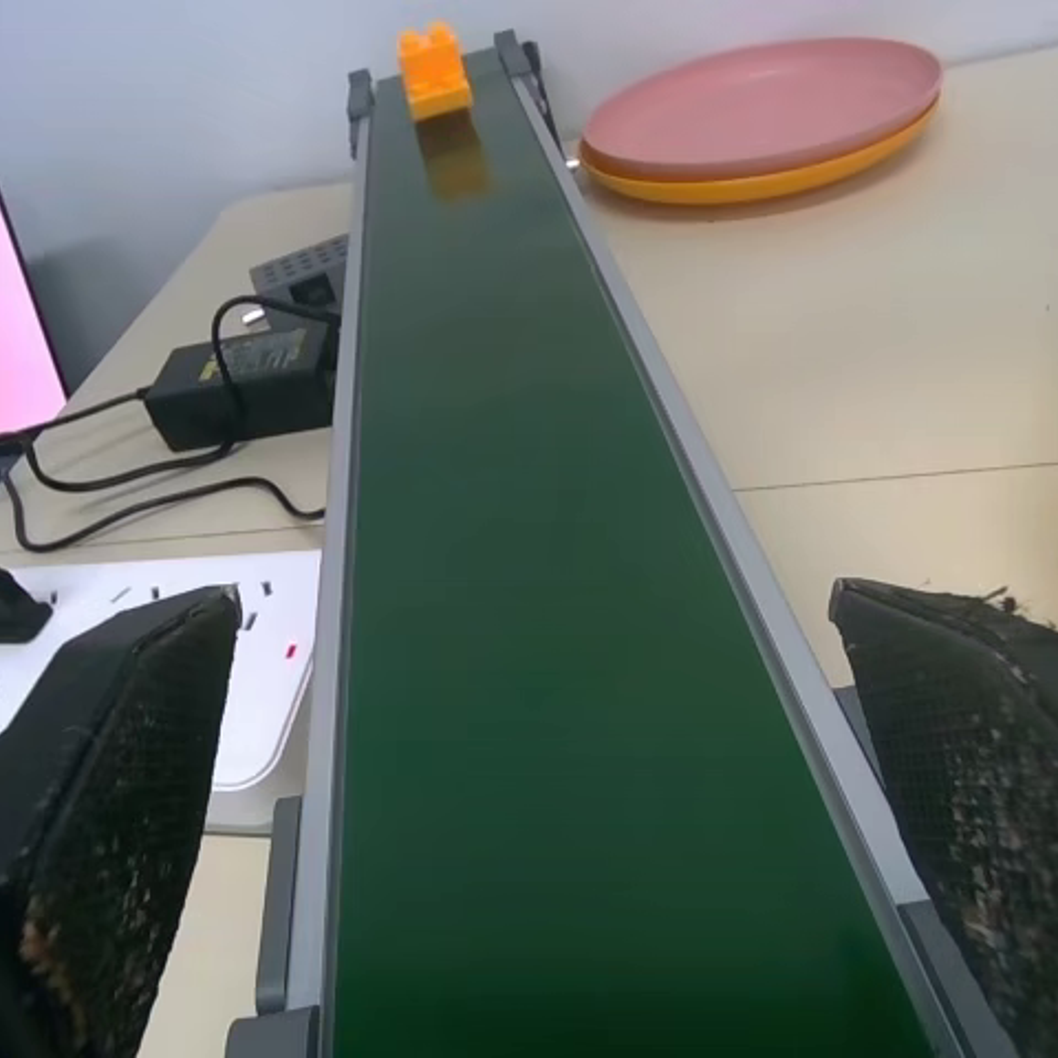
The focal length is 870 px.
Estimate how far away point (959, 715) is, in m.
0.08
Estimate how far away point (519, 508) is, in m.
0.21
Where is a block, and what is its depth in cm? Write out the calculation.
Position in the image: (435, 67)
Edge pixels: (403, 79), (461, 64)
Span in the image = sqrt((461 - 403)^2 + (79 - 64)^2) = 60 px
Actual span ≈ 3.4 cm
Depth = focal length * actual span / span in the image = 870 * 3.4 / 60 = 49.3 cm
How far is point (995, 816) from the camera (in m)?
0.07
